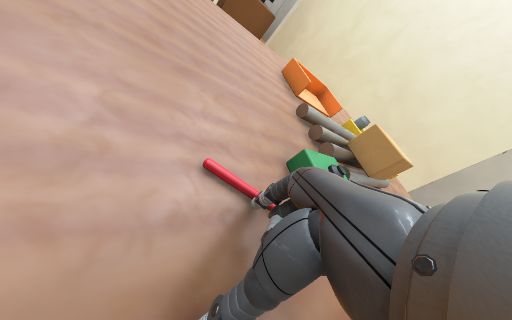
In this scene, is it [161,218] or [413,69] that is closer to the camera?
[161,218]

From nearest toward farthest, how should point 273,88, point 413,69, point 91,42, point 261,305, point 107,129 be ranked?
point 261,305, point 107,129, point 91,42, point 273,88, point 413,69

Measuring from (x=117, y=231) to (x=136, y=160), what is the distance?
0.168 feet

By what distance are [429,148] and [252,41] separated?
2335 mm

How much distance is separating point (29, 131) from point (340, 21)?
3.806m

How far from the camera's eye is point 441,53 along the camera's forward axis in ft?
6.642

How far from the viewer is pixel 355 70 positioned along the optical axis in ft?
8.707

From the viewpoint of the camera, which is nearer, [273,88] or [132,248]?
[132,248]

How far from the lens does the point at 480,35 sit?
1.837 m

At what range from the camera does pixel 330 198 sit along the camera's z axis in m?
0.073

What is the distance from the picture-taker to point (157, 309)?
0.100 meters

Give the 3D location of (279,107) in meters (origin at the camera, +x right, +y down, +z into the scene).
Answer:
(0.052, -0.116, 0.413)

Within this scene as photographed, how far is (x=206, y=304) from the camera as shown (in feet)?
0.379

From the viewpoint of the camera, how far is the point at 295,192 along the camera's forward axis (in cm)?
9.9

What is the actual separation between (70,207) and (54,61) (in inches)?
4.62

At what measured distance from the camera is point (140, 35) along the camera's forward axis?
0.227m

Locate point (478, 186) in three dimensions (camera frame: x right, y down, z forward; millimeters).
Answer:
(2961, 353, 2499)

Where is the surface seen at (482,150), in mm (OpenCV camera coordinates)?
(2094, -88, 1736)

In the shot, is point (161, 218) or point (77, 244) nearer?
point (77, 244)

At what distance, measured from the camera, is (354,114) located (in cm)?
258.8

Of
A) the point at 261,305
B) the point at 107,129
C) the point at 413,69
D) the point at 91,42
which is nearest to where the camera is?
the point at 261,305

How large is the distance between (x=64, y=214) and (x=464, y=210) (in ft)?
0.505

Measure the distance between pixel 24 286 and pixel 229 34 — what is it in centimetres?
54.8
